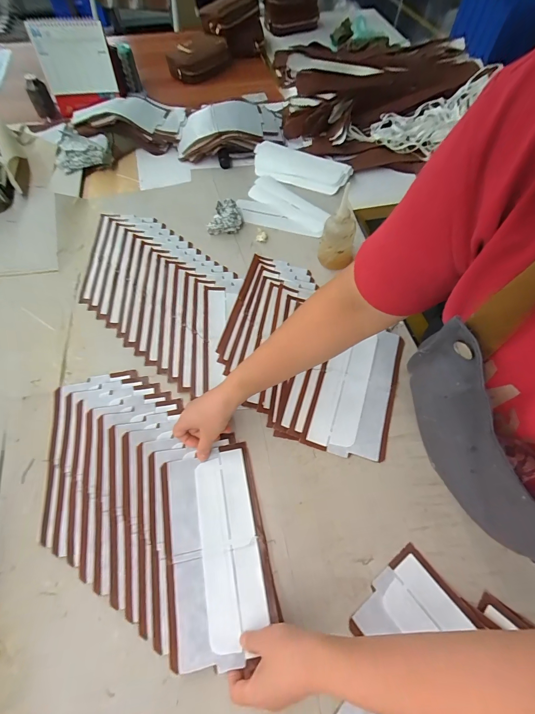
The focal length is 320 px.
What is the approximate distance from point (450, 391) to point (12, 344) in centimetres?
65.9

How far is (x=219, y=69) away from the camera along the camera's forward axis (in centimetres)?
99.2

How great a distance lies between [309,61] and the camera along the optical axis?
2.893 feet

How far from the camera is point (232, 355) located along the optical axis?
551mm

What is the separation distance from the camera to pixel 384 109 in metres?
0.854

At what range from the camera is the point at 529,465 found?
213mm

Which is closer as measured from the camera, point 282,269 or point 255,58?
point 282,269

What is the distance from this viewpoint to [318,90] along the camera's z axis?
34.77 inches

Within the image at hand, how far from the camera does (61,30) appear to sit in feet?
2.506

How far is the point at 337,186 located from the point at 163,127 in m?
0.483

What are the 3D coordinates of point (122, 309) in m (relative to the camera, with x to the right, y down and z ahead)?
(-0.272, -0.089, 0.601)

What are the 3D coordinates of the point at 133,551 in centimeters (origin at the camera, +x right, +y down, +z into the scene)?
(-16.9, 24.4, 40.3)

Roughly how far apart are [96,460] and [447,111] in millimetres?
1107

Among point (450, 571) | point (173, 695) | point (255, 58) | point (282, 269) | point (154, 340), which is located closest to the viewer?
point (173, 695)

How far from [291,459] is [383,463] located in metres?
0.135

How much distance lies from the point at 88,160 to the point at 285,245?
0.546 metres

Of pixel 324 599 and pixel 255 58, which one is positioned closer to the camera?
pixel 324 599

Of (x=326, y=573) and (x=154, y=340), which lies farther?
(x=154, y=340)

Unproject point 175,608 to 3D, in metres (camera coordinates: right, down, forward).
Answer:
(-0.109, 0.298, 0.379)

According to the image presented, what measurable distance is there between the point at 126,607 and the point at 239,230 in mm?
678

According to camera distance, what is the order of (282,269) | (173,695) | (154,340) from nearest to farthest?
1. (173,695)
2. (154,340)
3. (282,269)

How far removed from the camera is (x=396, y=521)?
1.424 feet

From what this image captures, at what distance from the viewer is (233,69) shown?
99.7 centimetres
